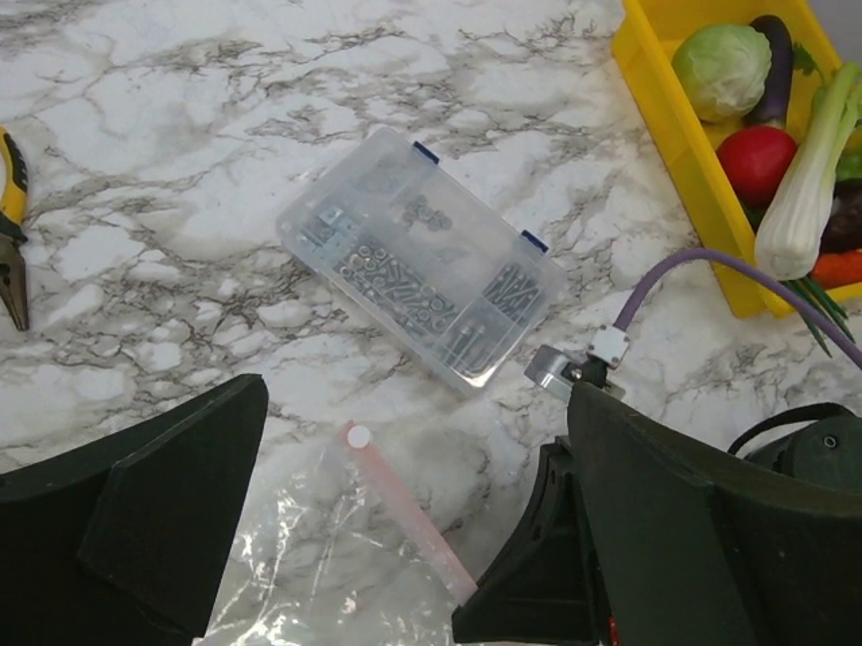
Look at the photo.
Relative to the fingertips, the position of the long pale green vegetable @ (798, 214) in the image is higher.
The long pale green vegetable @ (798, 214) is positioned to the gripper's right.
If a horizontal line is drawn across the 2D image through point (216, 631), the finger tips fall above it.
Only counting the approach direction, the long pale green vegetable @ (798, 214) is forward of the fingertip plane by 0.26 meters.
